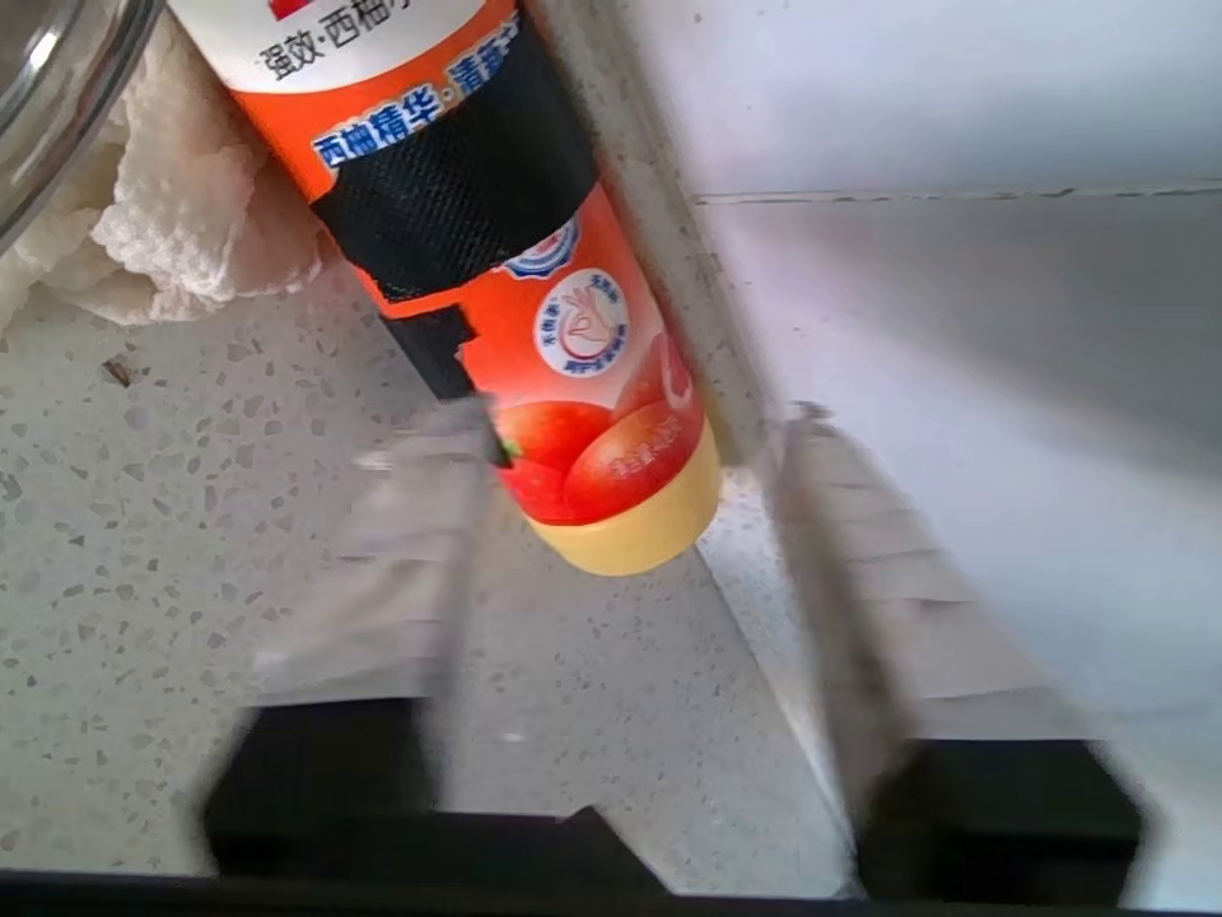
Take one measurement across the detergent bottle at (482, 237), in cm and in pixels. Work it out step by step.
True span ~ 5.2 cm
Opposite edges: (378, 309), (597, 159)
Span in pixels = sqrt((597 - 378)**2 + (309 - 159)**2) = 265 px
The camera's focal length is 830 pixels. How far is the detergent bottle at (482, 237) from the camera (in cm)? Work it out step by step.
Depth = focal length * true span / span in pixels = 830 * 5.2 / 265 = 16.3 cm
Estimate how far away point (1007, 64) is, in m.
0.130
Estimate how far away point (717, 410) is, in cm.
22.8
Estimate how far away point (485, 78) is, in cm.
13.8
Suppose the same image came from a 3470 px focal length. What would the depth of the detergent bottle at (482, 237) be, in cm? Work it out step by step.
Depth = focal length * true span / span in pixels = 3470 * 5.2 / 265 = 68.1 cm
